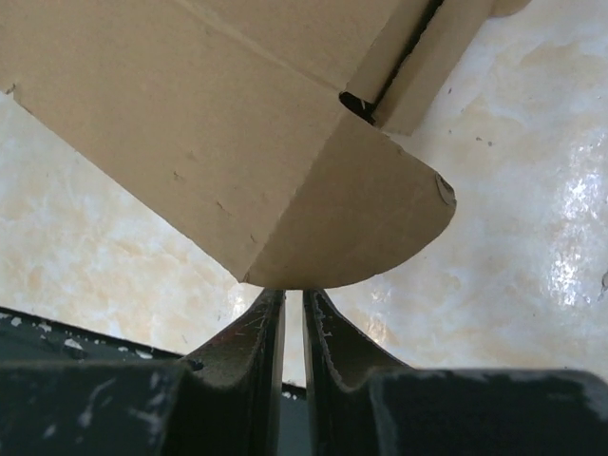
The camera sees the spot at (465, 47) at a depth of 17.3 cm.
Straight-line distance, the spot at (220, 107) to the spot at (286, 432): 19.9 cm.
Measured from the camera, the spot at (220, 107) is 11.5 cm away.
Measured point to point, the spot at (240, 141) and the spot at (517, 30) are 13.3 cm apart.
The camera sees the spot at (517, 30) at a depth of 17.0 cm.
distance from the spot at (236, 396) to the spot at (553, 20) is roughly 19.1 cm
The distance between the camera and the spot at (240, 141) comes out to 11.4 cm.
